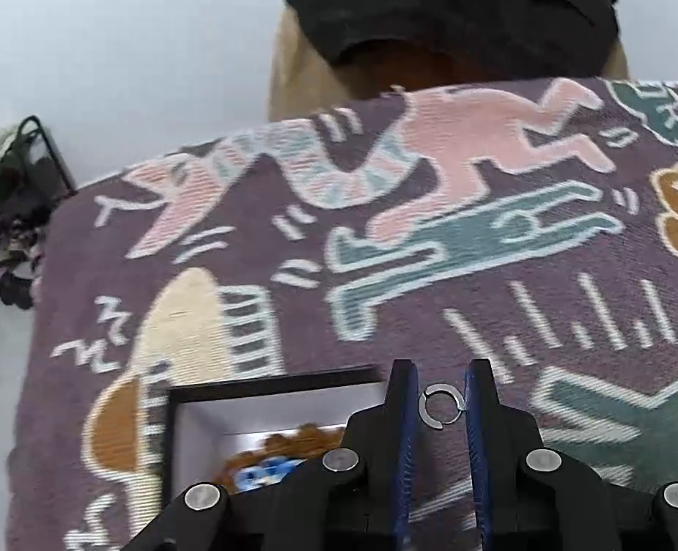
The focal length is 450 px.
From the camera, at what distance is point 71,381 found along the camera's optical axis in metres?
0.28

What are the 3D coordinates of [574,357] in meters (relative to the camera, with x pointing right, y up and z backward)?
(0.136, -0.050, -0.237)

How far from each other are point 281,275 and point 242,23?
1.42 meters

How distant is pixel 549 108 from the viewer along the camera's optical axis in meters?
0.38

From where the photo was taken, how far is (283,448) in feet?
0.69

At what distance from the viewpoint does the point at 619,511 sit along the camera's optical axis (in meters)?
0.06

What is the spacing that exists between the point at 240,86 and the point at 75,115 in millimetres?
679

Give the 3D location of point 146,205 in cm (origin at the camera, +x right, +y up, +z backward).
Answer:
(-17.7, 6.0, -38.0)

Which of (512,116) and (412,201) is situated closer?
(412,201)

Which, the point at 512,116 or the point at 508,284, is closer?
the point at 508,284

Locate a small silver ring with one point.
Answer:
(436,402)

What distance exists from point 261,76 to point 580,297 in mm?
1564

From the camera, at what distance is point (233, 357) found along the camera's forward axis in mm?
277

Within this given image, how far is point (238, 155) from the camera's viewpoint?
1.270ft

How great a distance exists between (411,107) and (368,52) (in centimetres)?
19.9

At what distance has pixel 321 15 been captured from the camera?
1.616 feet

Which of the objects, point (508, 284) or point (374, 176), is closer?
point (508, 284)

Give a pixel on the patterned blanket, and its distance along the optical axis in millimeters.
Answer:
[616, 274], 268 millimeters

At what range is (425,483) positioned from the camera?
20.9 cm

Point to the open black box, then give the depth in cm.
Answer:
[192, 405], 20.8 cm
